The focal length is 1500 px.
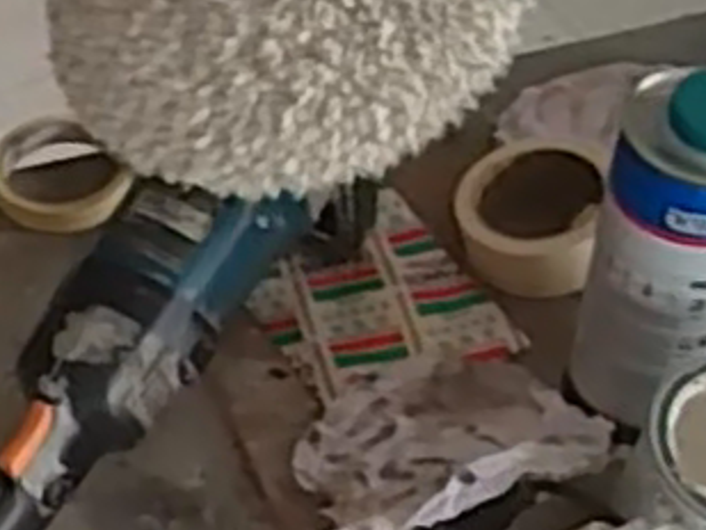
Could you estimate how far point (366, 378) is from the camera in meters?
0.90

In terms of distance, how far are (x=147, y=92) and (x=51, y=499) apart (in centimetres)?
22.5

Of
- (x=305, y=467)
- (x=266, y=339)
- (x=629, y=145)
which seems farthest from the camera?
(x=266, y=339)

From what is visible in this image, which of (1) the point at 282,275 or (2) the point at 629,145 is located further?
(1) the point at 282,275

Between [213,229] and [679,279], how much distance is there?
0.24 m

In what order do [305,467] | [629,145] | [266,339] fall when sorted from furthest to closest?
[266,339], [305,467], [629,145]

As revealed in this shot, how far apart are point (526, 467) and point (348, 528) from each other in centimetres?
9.8

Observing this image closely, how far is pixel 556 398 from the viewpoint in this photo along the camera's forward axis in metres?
0.87

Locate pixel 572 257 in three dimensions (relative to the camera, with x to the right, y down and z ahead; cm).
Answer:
(13.1, -0.4, 92.0)

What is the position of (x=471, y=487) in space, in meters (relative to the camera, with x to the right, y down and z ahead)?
(0.059, 0.111, 0.752)

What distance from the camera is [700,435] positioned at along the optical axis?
779mm

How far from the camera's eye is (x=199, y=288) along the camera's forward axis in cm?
81.1

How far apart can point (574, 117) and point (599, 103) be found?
1.9cm

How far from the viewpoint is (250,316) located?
92.8cm

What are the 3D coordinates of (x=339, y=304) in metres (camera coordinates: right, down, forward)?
(-0.009, 0.025, 0.946)

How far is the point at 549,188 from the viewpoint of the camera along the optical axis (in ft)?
3.25

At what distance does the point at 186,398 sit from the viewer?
0.89 m

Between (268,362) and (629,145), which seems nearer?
(629,145)

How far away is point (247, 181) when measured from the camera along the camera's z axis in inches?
30.19

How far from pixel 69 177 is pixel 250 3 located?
29.3cm

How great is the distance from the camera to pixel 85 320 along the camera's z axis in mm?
794

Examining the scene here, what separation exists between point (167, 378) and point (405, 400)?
151 mm

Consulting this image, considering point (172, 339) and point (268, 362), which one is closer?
point (172, 339)
